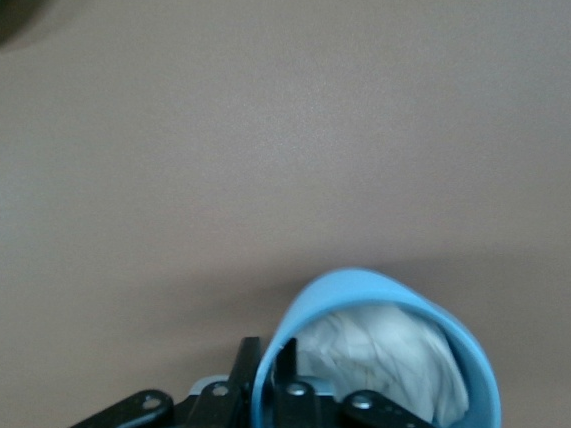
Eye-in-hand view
(1) Based on this photo, what's the distance between the spot at pixel 406,153 and the cup at pixel 452,339 in meters?
Solution: 0.105 m.
(2) Tell me how far into the scene the spot at pixel 31,45 sits, measured from the camera. Answer in meters.
Solution: 0.227 m.
(3) How far is the spot at pixel 389,233 from me, looking through this camera in meters?
Solution: 0.220 m.
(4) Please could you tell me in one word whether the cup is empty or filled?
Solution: Filled
(5) Looking at this photo, what's the depth of the cup at pixel 452,339 in meters?
Solution: 0.154 m.
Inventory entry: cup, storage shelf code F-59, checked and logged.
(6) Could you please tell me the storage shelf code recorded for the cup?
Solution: F-59
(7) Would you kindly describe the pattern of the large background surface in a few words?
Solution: Plain, with no pattern
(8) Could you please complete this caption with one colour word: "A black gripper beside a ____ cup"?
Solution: Blue
